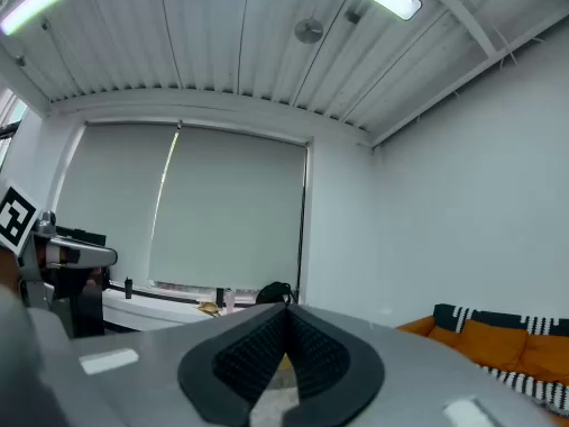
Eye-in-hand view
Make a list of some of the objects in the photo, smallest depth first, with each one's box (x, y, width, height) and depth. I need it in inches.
black backpack: [256, 282, 39, 23]; 64.5 in
grey roller blind: [149, 128, 157, 161]; 73.0 in

